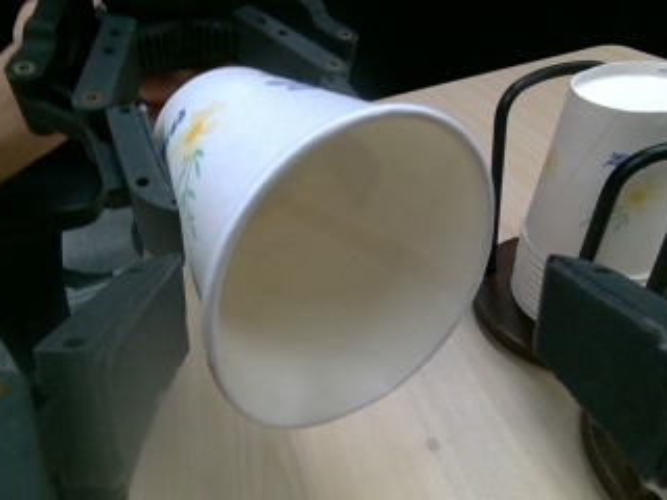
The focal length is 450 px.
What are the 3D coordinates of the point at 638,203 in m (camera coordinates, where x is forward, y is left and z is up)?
(0.191, -0.127, 0.020)

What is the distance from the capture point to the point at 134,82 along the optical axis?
136mm

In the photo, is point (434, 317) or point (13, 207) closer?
point (434, 317)

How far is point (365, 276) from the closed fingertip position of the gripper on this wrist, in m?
0.004

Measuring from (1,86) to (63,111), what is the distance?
0.767 feet

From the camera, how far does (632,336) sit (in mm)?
75

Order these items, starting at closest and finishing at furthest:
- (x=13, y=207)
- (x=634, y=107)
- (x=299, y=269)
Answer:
(x=299, y=269) < (x=634, y=107) < (x=13, y=207)

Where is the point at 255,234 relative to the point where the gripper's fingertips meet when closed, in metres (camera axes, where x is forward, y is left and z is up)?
(0.025, 0.029, 0.011)

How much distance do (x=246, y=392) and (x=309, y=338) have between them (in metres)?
0.027

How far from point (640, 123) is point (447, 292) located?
13.1 cm

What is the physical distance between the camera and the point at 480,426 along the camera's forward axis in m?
0.227

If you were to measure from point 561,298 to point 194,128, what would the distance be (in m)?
0.082

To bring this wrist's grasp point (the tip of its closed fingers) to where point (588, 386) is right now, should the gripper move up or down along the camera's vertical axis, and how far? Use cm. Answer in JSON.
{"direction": "down", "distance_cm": 1.9}

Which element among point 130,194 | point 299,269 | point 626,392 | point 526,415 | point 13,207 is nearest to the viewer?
point 626,392

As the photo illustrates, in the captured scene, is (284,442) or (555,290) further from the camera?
(284,442)

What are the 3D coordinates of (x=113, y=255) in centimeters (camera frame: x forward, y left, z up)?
(133.9, 66.1, -1.6)

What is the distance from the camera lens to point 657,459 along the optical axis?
2.79 inches

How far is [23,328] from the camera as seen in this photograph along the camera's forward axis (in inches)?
16.06

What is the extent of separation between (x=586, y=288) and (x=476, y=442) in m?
0.162

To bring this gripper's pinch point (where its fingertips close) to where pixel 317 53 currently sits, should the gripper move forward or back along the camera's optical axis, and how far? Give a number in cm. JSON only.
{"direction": "forward", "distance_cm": 2.9}

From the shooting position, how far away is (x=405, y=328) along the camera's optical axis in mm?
104

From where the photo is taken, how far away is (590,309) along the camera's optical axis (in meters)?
0.084

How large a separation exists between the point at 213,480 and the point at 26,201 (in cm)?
28.1

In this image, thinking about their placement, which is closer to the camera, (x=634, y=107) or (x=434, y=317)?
(x=434, y=317)

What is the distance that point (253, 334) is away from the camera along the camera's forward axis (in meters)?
0.105

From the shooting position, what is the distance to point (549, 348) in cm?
9.8

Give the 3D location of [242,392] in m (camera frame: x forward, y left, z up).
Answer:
(0.083, 0.017, -0.026)
